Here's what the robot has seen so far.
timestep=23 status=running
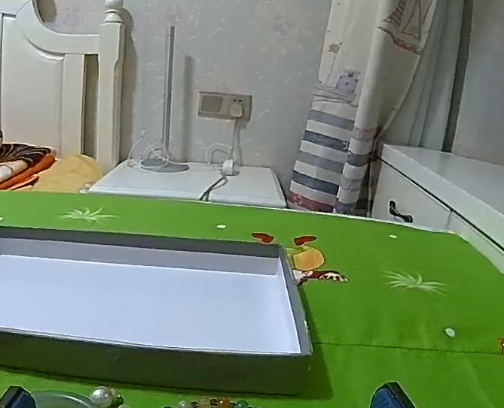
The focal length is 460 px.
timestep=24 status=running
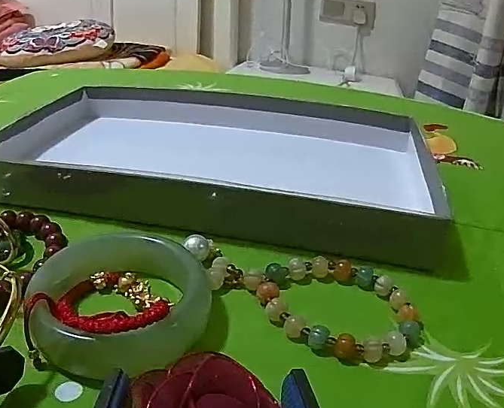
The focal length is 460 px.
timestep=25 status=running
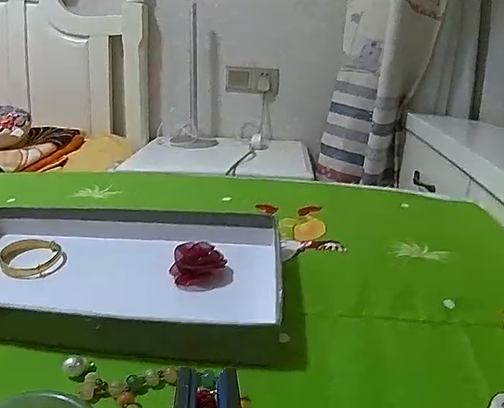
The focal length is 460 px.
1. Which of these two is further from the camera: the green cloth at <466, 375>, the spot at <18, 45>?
the spot at <18, 45>
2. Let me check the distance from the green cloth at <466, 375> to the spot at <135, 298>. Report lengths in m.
0.25m
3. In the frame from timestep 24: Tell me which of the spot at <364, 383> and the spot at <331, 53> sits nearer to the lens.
the spot at <364, 383>
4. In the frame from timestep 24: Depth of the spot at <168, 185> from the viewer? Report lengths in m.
0.24m
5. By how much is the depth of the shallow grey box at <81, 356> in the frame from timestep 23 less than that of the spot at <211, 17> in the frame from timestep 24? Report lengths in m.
1.23m
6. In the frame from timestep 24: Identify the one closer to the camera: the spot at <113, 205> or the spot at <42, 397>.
the spot at <42, 397>
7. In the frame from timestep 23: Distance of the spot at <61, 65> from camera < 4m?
yes
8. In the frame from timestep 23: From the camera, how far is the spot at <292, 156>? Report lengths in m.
1.61m
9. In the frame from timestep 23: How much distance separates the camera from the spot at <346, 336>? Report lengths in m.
0.35m
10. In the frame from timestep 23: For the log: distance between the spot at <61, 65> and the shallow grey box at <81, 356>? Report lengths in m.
1.44m
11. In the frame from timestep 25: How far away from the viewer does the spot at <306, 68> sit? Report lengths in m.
1.52m
